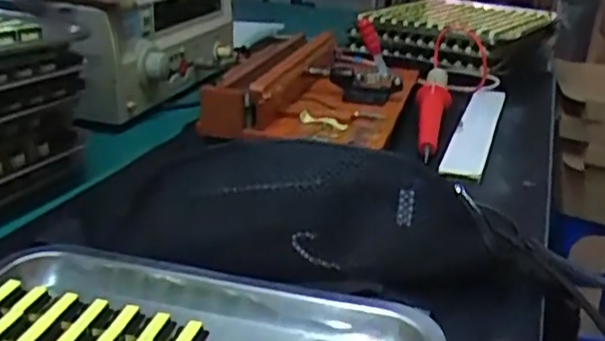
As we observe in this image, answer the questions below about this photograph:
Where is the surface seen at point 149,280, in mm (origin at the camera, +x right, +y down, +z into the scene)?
(-105, 76, 446)

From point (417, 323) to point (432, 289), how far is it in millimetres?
59

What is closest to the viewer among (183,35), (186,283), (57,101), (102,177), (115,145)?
(186,283)

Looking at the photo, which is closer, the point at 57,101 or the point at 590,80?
the point at 57,101

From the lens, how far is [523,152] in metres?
0.706

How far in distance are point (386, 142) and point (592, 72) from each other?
0.964m

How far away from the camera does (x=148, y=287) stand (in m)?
0.444

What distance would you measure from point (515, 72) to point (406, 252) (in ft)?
2.055

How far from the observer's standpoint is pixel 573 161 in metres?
1.159

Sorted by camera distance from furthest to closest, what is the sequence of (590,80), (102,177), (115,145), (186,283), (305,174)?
(590,80) → (115,145) → (102,177) → (305,174) → (186,283)

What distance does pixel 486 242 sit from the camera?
433 millimetres

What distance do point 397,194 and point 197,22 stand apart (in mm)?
444

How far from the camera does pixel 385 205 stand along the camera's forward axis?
44.4 centimetres

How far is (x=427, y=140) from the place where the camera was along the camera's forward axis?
69.1 cm

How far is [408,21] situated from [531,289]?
59.1cm

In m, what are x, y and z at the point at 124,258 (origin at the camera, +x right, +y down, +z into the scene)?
(-0.122, 0.061, 0.447)

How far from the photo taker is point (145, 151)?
0.676 meters

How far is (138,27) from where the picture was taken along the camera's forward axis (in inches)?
28.55

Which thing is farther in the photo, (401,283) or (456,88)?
(456,88)

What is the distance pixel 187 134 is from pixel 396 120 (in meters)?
0.232

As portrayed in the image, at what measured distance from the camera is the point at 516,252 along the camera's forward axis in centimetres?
43.6

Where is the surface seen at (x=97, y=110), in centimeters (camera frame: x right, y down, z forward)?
(-21.4, -6.2, 68.3)

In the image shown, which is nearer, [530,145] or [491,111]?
[530,145]
